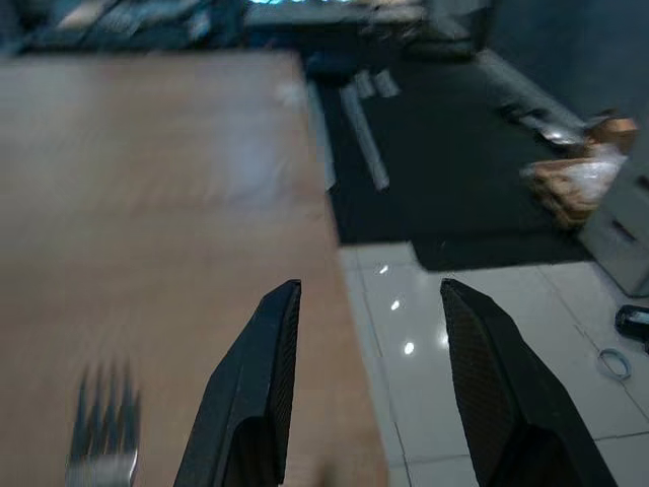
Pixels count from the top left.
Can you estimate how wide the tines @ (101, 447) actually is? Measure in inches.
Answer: 0.9 inches
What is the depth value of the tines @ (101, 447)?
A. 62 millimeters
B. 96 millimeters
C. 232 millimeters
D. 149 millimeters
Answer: D
